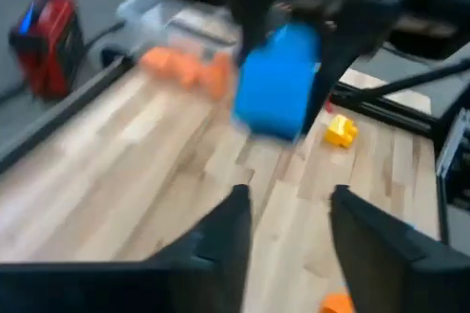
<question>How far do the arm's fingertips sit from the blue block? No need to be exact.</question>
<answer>~3 inches.</answer>
